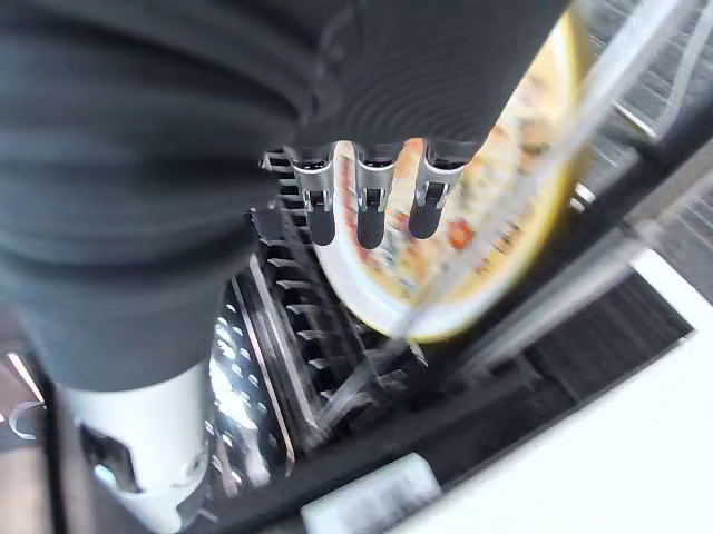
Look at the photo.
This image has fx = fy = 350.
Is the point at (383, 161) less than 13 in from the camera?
Yes.

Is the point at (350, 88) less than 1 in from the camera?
No.

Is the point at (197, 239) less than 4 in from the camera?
Yes.

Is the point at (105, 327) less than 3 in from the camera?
Yes.

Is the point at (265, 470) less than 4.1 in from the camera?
No.

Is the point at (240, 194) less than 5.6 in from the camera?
Yes.

